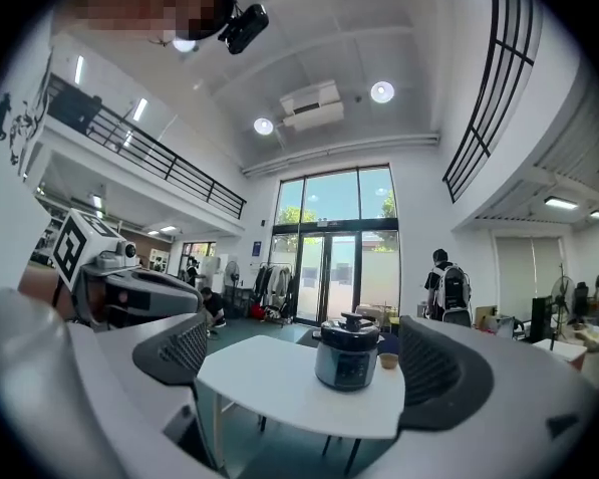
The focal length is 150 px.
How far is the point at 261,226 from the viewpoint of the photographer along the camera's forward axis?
18.365 ft

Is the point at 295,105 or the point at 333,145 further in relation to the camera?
the point at 333,145

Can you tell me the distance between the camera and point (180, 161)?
3.76m

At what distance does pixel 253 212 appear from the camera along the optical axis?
19.593 feet

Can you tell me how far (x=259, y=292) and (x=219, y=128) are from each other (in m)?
6.31

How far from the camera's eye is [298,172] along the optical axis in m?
5.73

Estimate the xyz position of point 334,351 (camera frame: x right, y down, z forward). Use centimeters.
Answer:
(14.8, 46.7, 53.5)

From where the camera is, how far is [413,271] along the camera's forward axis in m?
3.31

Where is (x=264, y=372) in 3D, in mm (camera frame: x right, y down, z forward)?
(-175, 661, 598)

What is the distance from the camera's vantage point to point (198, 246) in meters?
7.46

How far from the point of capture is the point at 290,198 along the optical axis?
5.90 metres

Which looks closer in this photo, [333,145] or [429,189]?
[429,189]

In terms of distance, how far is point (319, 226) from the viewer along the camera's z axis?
194.81 inches

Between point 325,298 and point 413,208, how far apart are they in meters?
3.64

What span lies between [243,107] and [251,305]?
6.89 m

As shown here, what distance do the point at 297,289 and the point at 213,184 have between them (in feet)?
15.57

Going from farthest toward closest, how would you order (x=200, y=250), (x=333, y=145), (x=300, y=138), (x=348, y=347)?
(x=200, y=250) → (x=300, y=138) → (x=333, y=145) → (x=348, y=347)

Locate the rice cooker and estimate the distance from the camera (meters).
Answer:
(347, 354), 0.506 meters
